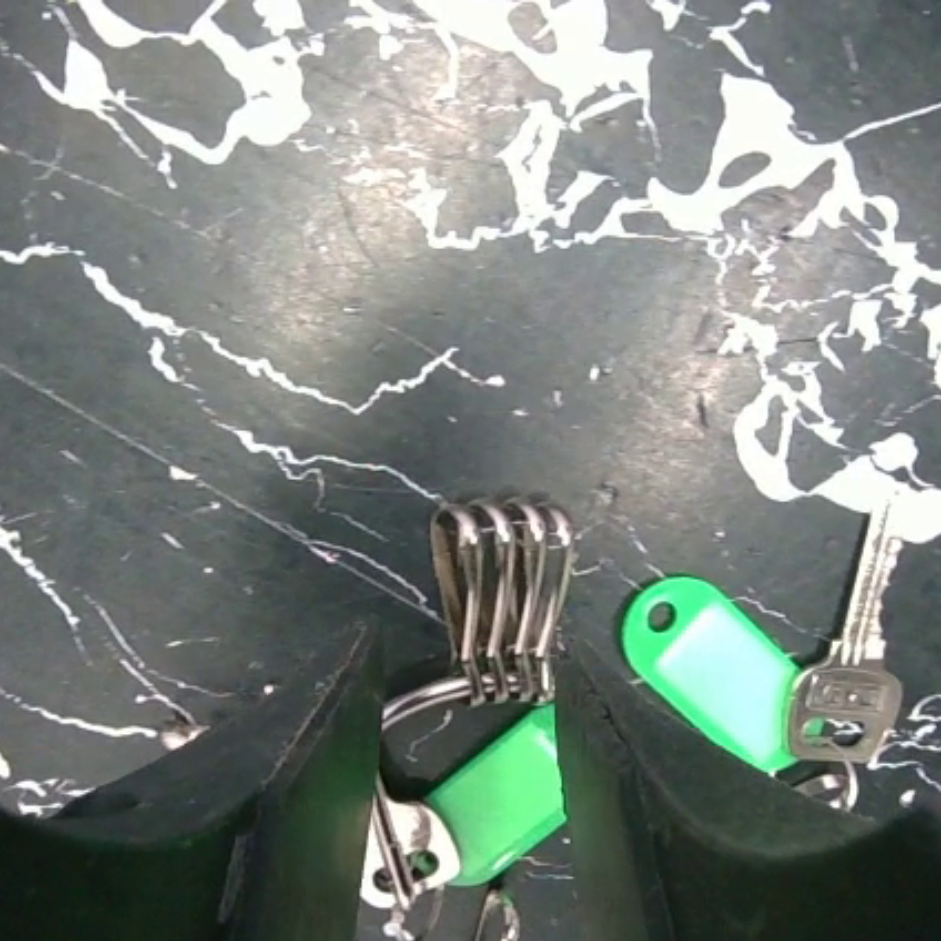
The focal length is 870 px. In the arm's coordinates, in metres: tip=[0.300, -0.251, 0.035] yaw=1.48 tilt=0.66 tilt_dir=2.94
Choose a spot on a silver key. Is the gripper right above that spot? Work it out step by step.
Silver key: at (429, 859)
Going straight down, the gripper lands at: (454, 626)
Gap right in the image ≈ -0.006 m
Gap up in the image ≈ -0.050 m
Image right, in the arm's axes = (cos(yaw), sin(yaw)) = (cos(1.48), sin(1.48)) = (0.091, 0.996)
Image up, in the arm's axes = (-sin(yaw), cos(yaw)) = (-0.996, 0.091)
Move = gap right × image right + gap up × image up = -0.006 × (0.091, 0.996) + (-0.050) × (-0.996, 0.091) = (0.049, -0.011) m
Goal = tip + move = (0.300, -0.251) + (0.049, -0.011) = (0.349, -0.262) m
Distance to move = √(0.049² + (-0.011)²) = 0.050 m
Lined up (within 0.02 m)? 0.050 ≥ 0.02, so no
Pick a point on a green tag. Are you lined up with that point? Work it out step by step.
Green tag: at (695, 649)
Going straight down, the gripper lands at: (454, 626)
Gap right in the image ≈ 0.046 m
Gap up in the image ≈ -0.006 m
Image right, in the arm's axes = (cos(yaw), sin(yaw)) = (cos(1.48), sin(1.48)) = (0.091, 0.996)
Image up, in the arm's axes = (-sin(yaw), cos(yaw)) = (-0.996, 0.091)
Move = gap right × image right + gap up × image up = 0.046 × (0.091, 0.996) + (-0.006) × (-0.996, 0.091) = (0.010, 0.045) m
Goal = tip + move = (0.300, -0.251) + (0.010, 0.045) = (0.310, -0.206) m
Distance to move = √(0.010² + 0.045²) = 0.046 m
Lined up (within 0.02 m)? 0.046 ≥ 0.02, so no
